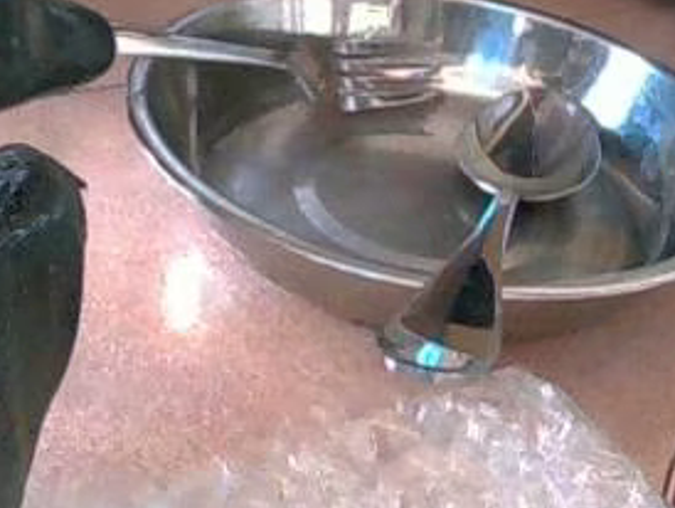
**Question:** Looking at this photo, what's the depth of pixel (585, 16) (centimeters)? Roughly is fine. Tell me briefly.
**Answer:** 40cm.

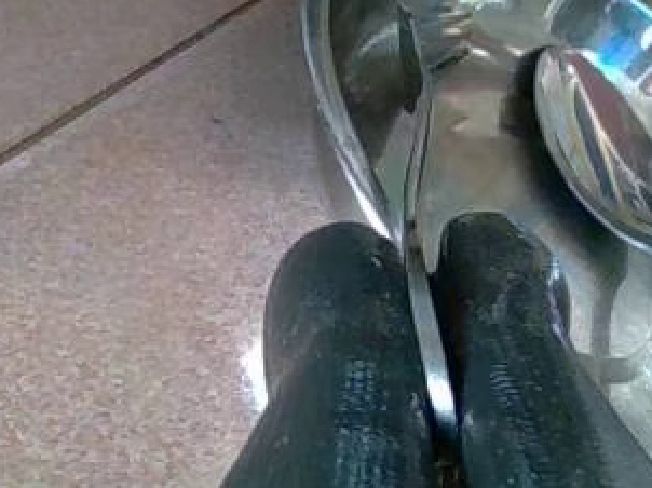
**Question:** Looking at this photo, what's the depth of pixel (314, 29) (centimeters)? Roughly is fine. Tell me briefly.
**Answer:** 16cm.

